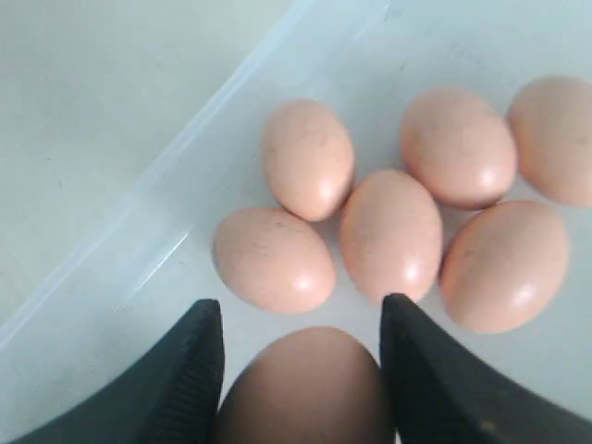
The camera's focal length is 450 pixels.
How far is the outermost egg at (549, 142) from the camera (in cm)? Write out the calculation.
Real size ≈ 5.1 cm
Edges: (549, 77), (549, 198)
Size in the image = 198 - 77 = 121 px
Depth = focal length * real size / size in the image = 450 * 5.1 / 121 = 19.0 cm
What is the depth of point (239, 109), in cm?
24.8
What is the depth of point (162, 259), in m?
0.23
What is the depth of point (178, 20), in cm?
26.4
